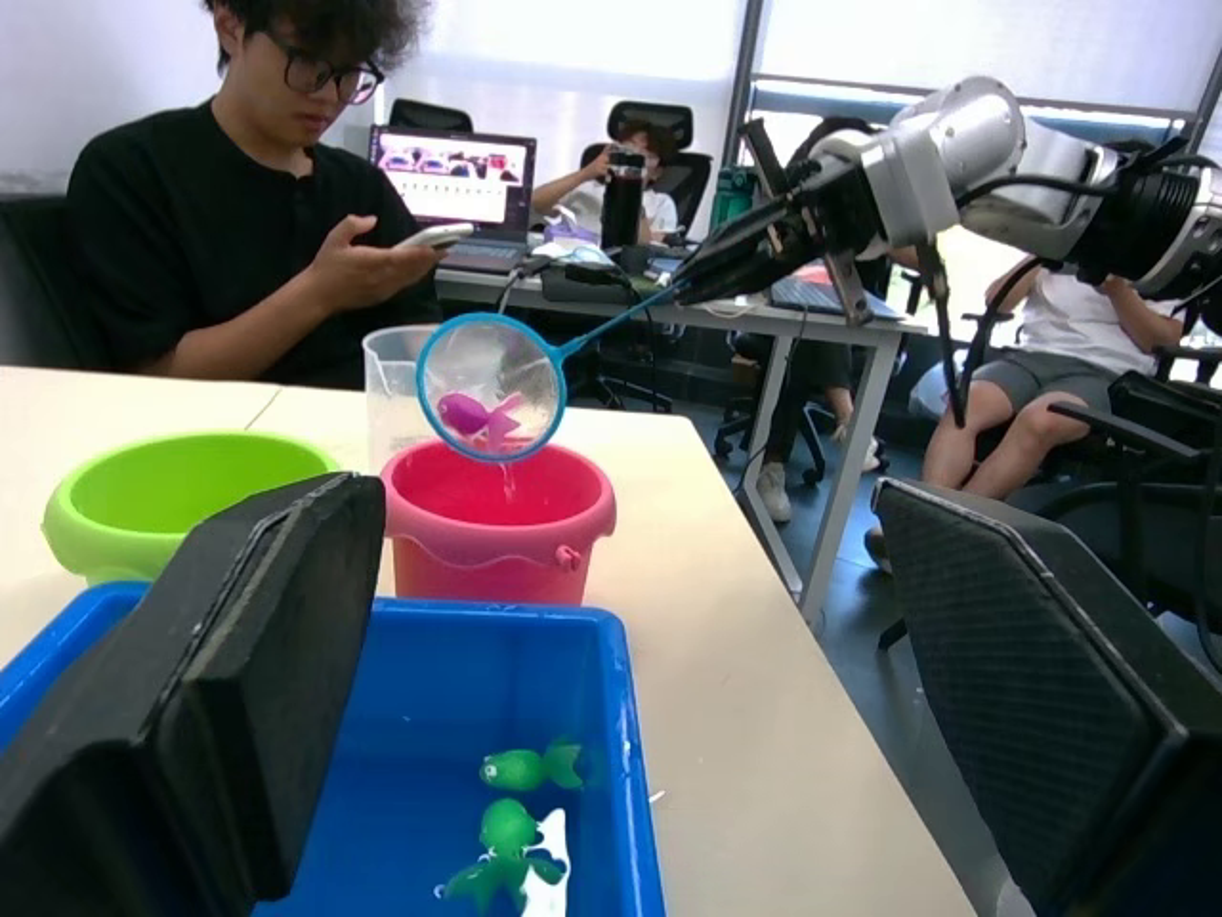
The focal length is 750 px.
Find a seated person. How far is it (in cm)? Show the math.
Position in the image: (251, 213)
Edges: (67, 194), (400, 194)
Apparent size = 400 − 67 = 333 px
Actual size ≈ 41.0 cm
Distance = focal length × actual size ÷ apparent size = 750 × 41.0 ÷ 333 = 92.3 cm
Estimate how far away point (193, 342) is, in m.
0.904
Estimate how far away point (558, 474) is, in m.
0.380
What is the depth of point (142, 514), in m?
0.356
